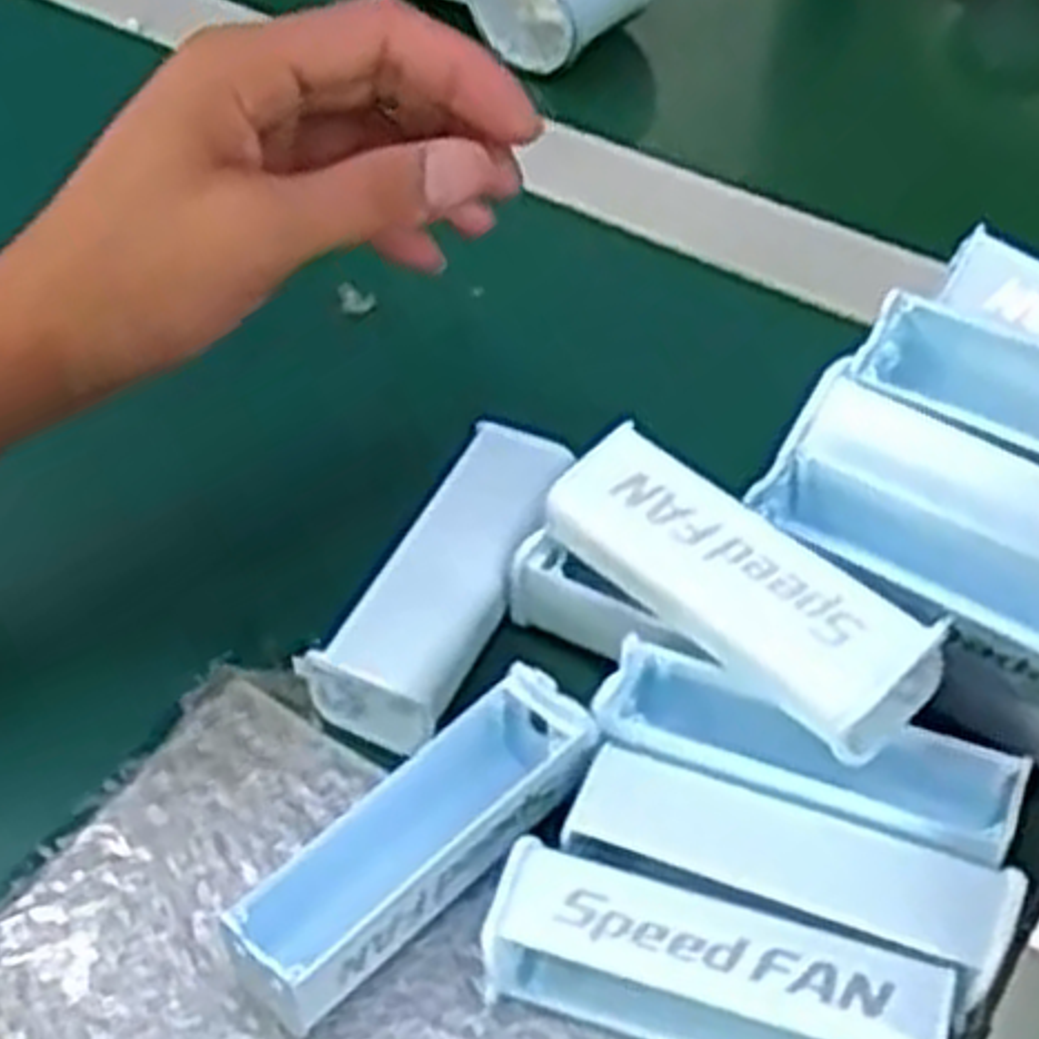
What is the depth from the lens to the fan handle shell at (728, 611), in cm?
40.3
